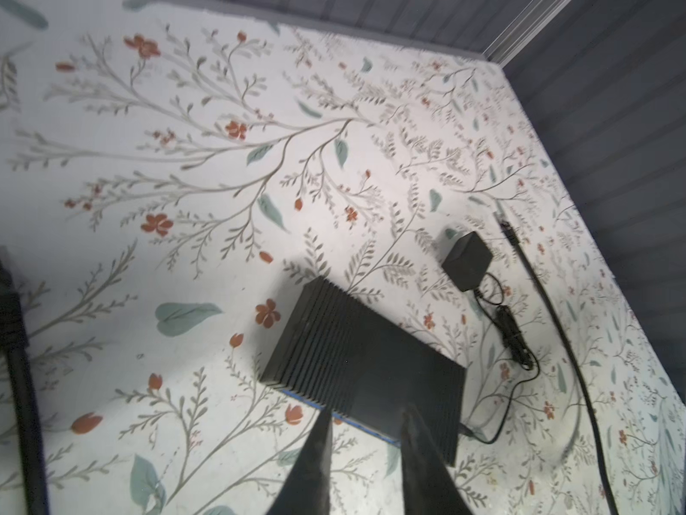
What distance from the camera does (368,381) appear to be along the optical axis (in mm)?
184

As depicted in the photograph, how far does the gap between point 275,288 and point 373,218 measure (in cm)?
11.1

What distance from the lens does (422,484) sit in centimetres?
6.3

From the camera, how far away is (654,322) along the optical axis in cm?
50.7

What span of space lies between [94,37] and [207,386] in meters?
0.220

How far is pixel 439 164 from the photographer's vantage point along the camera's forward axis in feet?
1.131

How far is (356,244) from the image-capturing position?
24.7cm

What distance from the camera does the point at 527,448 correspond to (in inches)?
10.39

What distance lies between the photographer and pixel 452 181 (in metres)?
0.346

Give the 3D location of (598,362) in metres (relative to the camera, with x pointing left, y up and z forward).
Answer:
(-0.360, -0.138, 0.376)

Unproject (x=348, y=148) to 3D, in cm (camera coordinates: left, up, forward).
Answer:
(-0.6, 9.8, 27.9)

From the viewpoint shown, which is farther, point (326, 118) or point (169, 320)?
point (326, 118)

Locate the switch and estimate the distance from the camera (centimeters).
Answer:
(369, 352), 19.1 centimeters

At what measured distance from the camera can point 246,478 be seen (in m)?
0.162

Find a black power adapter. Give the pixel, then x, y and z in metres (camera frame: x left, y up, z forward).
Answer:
(468,261), at (-0.122, -0.003, 0.270)

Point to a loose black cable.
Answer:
(534, 286)

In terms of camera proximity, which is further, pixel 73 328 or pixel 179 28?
pixel 179 28

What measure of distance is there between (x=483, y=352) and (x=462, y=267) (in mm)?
84

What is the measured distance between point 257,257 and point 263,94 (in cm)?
13.7

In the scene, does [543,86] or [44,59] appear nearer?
[44,59]
